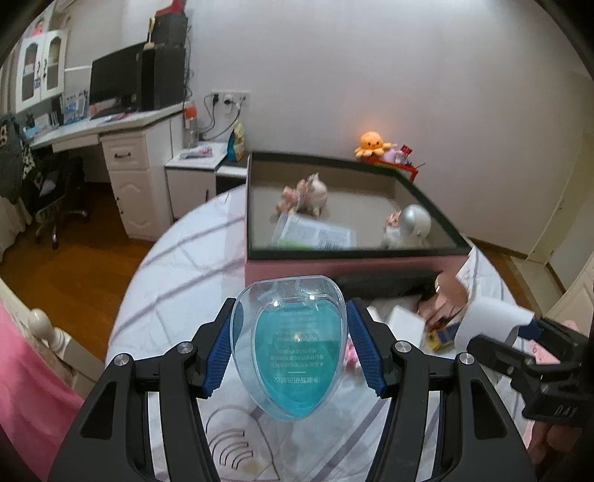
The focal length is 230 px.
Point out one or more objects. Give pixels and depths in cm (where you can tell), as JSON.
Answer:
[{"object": "clear blue heart-shaped case", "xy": [291, 349]}, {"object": "quilted bedspread", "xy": [178, 282], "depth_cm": 20.3}, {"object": "labelled packet", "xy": [316, 234], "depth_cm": 23.6}, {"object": "pink box", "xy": [334, 265], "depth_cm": 19.5}, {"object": "silver ball", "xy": [418, 221], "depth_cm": 23.8}, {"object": "pig figurine", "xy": [308, 193], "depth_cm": 30.2}]

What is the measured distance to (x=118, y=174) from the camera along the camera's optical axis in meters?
0.883

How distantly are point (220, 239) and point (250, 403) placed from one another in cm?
18.3

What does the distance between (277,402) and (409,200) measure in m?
0.380

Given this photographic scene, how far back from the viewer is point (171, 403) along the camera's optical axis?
0.155ft

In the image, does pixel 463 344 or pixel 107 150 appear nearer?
pixel 463 344

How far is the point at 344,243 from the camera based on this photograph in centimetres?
23.3

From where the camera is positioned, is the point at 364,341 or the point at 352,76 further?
the point at 352,76

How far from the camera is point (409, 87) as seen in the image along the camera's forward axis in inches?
39.69

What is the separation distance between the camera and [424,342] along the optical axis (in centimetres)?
18.9

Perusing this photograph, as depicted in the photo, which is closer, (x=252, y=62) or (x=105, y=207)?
(x=252, y=62)

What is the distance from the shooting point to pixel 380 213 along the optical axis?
1.184 ft

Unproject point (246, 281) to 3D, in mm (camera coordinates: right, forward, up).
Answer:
(-39, 196, -33)

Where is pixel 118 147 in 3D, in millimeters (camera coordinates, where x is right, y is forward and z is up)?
(-824, 788, 460)

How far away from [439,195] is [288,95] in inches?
50.62

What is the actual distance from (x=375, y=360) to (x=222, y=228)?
0.800 ft

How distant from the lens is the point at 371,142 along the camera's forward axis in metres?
1.130

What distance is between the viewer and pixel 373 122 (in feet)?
3.914
